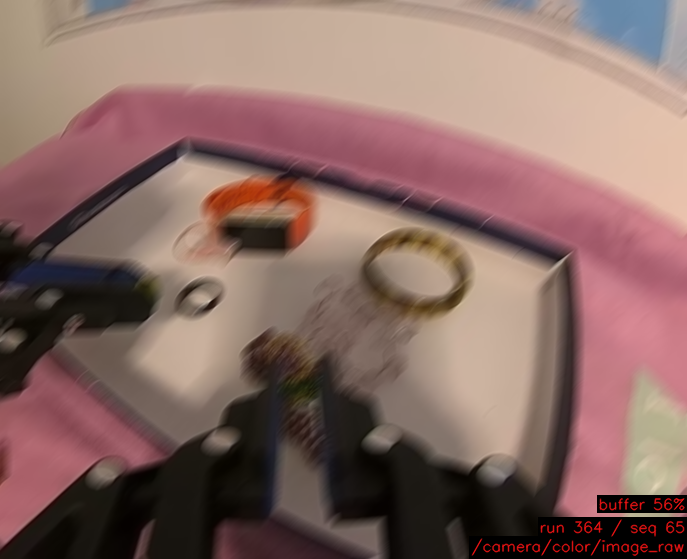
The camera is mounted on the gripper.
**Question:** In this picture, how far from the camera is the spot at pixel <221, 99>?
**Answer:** 33.0 centimeters

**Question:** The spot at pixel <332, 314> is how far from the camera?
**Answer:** 18.7 centimeters

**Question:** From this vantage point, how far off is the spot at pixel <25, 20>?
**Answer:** 36.3 centimeters

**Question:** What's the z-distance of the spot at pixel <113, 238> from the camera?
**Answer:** 22.3 centimeters

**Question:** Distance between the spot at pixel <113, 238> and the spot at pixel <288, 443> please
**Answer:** 18.8 centimeters

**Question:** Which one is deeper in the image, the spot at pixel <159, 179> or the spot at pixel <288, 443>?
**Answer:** the spot at pixel <159, 179>

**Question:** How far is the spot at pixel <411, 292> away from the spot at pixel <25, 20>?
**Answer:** 79.3 centimeters

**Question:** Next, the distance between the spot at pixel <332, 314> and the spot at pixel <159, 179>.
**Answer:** 18.4 centimeters

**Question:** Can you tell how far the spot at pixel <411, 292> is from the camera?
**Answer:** 20.4 centimeters

